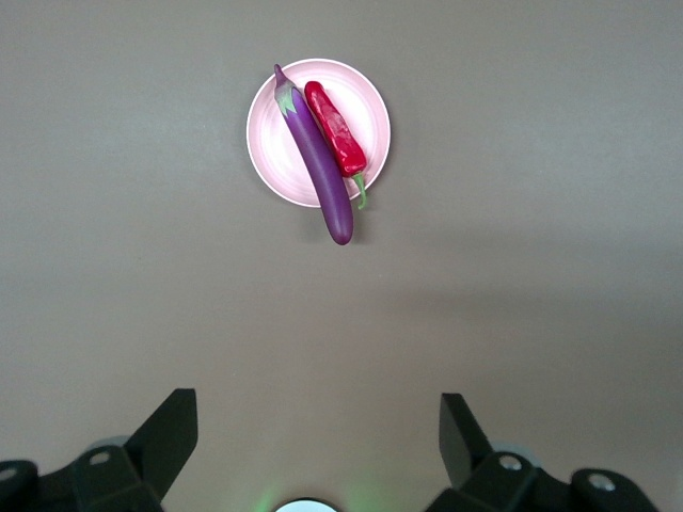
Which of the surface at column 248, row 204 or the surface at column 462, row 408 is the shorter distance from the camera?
the surface at column 462, row 408
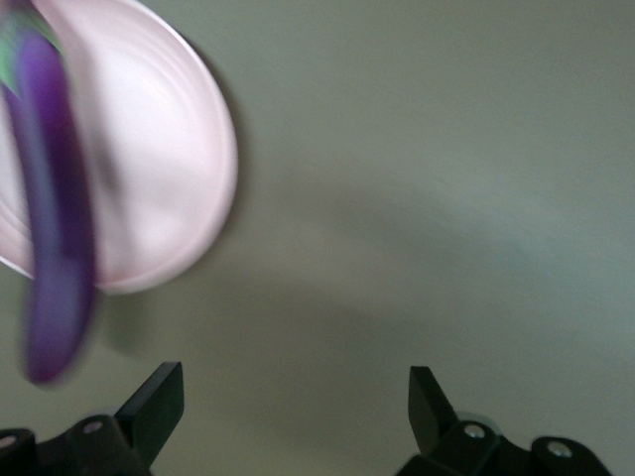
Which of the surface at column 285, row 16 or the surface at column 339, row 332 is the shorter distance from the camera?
the surface at column 285, row 16
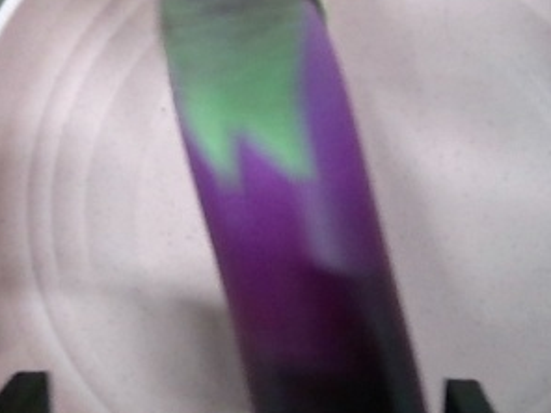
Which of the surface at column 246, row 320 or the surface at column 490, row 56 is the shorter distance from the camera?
the surface at column 246, row 320
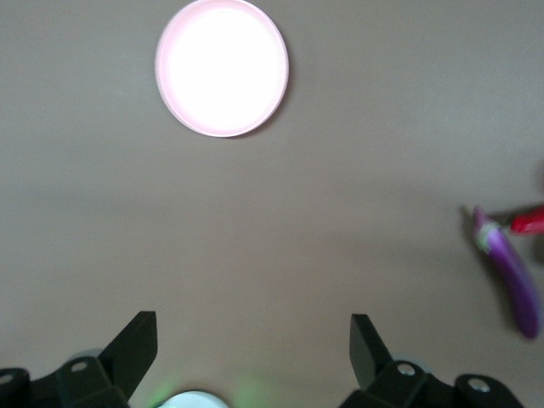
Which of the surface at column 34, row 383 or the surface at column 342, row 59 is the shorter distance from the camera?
the surface at column 34, row 383
